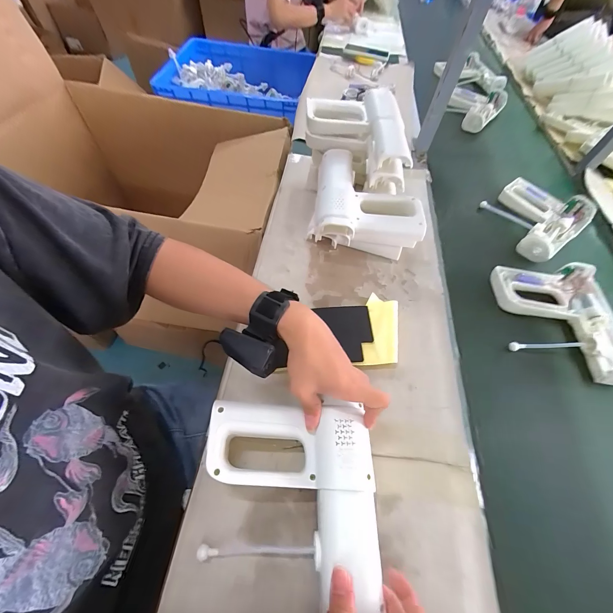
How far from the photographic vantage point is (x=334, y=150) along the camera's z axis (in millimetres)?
565

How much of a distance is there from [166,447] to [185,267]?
0.973 feet

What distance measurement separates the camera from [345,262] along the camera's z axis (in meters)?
0.53

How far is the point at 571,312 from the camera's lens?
18.66 inches

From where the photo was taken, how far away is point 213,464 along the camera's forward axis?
0.30 meters

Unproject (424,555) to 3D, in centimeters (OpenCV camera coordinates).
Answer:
(12.9, 27.0, 29.9)

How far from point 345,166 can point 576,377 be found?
20.87 inches

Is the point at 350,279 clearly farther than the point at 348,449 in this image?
Yes

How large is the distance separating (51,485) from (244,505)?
18.2cm

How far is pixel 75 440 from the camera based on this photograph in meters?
0.29

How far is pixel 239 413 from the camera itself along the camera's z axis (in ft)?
1.07

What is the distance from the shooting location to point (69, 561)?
0.25m

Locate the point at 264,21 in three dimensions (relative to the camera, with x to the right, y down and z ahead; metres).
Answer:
(-0.175, -1.215, 1.270)

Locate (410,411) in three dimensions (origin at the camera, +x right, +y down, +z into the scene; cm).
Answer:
(14.5, 14.5, 38.6)

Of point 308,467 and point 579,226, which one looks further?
point 579,226

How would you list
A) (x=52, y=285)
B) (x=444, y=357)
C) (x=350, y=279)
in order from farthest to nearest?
(x=350, y=279) > (x=444, y=357) > (x=52, y=285)

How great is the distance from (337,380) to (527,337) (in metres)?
0.37

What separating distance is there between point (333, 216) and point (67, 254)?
0.35 meters

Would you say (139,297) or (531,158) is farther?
(531,158)

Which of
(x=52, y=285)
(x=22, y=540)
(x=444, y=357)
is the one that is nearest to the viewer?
(x=22, y=540)

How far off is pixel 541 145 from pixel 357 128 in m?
0.70

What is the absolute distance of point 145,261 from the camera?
341 mm

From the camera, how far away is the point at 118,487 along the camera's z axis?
338 mm
